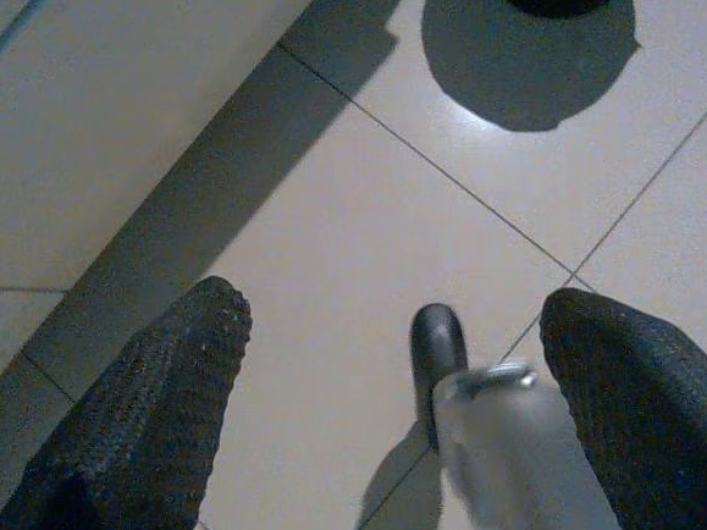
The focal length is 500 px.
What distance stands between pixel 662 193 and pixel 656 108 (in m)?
0.113

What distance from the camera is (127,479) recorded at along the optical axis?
0.198ft

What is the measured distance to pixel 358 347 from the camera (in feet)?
2.127

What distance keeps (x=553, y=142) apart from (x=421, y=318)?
29.0 cm

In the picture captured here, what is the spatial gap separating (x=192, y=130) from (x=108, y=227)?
0.148 metres

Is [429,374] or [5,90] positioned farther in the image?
[429,374]

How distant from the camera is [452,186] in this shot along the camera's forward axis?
0.653m

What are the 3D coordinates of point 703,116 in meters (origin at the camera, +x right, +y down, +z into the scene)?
(0.452, -0.191, 0.634)

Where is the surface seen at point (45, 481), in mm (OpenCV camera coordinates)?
(-36, 26, 58)

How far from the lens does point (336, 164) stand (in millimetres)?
670

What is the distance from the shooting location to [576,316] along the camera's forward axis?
0.091m

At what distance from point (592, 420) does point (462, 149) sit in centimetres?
60.8

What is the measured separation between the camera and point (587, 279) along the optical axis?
2.050 ft

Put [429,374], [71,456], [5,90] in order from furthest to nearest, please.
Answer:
[429,374]
[5,90]
[71,456]

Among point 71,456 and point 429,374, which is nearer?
point 71,456

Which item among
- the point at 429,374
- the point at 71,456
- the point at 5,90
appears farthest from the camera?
the point at 429,374

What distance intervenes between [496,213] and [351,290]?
0.216 m

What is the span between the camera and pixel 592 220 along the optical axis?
63.5cm

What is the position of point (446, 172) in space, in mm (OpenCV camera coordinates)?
(123, -121, 655)

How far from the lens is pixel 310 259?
66.3cm

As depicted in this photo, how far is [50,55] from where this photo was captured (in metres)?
0.347

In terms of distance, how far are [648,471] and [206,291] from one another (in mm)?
78
